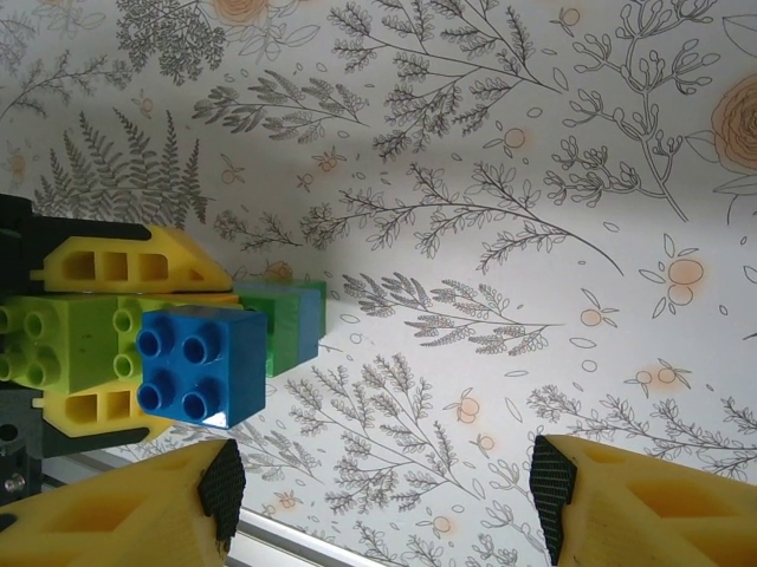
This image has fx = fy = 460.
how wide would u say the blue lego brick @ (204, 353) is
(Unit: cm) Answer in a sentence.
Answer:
The true width of the blue lego brick @ (204, 353) is 3.7 cm.
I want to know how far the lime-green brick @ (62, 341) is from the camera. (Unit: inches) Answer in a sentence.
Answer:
The camera sees the lime-green brick @ (62, 341) at a depth of 6.0 in.
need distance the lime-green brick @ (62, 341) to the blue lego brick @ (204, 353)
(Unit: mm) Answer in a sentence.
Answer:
Taking depth into account, the lime-green brick @ (62, 341) and the blue lego brick @ (204, 353) are 57 mm apart.
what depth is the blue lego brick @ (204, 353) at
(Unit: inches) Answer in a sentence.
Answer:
The distance from the camera to the blue lego brick @ (204, 353) is 5.3 in.
